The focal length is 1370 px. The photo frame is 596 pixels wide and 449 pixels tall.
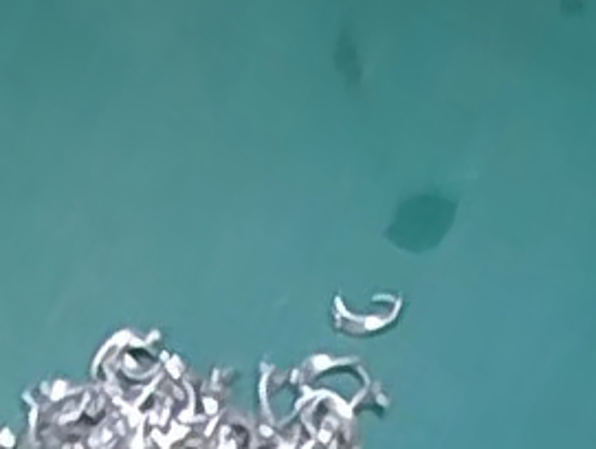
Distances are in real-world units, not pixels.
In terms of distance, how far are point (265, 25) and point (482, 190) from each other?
0.090 meters

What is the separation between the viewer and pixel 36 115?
407mm

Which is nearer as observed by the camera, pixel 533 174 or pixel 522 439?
pixel 522 439

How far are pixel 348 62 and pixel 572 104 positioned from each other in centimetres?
7.0

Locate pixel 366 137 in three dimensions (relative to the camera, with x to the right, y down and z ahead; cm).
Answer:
(2.0, -2.6, 40.4)

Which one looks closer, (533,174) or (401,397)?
(401,397)

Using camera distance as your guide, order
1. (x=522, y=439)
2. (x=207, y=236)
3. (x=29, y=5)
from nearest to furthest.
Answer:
(x=522, y=439)
(x=207, y=236)
(x=29, y=5)

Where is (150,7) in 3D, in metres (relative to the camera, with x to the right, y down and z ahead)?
(-0.046, -0.067, 0.433)

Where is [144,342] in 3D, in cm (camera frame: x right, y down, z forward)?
(-3.9, 3.0, 35.4)

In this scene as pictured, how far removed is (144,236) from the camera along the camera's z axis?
378 millimetres

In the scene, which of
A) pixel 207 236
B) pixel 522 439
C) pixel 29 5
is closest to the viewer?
pixel 522 439

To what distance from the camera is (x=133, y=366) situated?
0.352 meters

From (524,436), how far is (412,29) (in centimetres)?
14.6

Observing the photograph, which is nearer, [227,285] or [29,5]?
[227,285]

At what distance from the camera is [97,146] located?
0.399m

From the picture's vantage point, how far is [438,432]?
342 millimetres

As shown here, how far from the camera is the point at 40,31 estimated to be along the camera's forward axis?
0.426 m

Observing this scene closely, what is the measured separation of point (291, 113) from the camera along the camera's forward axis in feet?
1.332

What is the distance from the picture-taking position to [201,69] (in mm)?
415

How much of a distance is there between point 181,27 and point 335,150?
6.6 centimetres

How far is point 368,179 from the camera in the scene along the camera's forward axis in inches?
15.55

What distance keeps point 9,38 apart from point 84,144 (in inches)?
1.93

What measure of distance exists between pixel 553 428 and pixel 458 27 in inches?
5.70
